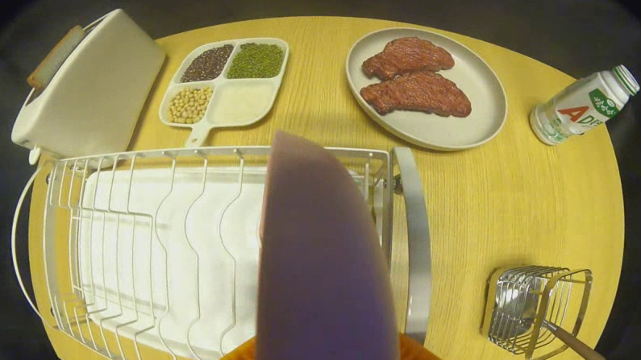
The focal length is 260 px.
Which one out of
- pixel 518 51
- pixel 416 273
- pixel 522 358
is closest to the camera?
pixel 416 273

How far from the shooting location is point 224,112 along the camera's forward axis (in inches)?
11.54

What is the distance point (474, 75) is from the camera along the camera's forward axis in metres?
0.291

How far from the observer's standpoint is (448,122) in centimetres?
27.5

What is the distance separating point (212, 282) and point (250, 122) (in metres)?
0.201

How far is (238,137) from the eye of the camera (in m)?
0.293

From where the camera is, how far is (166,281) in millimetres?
238

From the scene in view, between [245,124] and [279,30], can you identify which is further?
[279,30]

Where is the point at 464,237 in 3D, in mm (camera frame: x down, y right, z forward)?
(66, 151, 242)

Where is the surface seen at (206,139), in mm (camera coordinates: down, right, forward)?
(-55, -128, 277)

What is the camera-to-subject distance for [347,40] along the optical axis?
32.9 centimetres

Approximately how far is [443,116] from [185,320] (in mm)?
397

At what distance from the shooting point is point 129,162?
0.283 metres

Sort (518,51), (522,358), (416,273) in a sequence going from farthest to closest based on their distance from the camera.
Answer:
(518,51) > (522,358) > (416,273)

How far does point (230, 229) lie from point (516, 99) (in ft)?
1.383

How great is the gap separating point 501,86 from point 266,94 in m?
0.294

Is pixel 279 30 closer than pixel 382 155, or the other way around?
pixel 382 155

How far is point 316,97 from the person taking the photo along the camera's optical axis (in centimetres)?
30.2

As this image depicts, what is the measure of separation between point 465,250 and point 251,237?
8.72 inches

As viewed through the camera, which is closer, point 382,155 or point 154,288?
point 382,155

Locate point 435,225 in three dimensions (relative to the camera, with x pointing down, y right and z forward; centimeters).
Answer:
(5.1, 11.8, 24.9)

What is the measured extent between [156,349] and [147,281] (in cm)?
11.7

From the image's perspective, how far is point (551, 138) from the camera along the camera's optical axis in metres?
0.245
